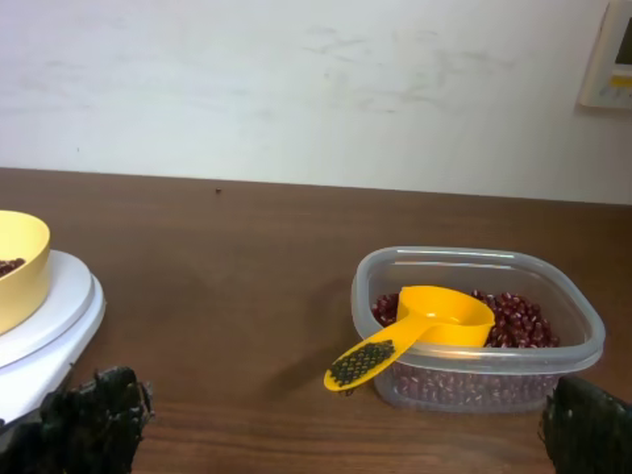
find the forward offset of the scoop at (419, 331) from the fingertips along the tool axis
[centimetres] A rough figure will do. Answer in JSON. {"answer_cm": 13}
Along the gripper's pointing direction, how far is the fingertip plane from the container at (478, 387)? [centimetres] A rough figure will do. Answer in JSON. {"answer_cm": 14}
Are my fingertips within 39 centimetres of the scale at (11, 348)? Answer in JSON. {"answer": true}
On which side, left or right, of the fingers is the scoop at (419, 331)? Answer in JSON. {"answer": "right"}
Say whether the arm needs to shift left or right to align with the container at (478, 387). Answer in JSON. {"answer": "right"}
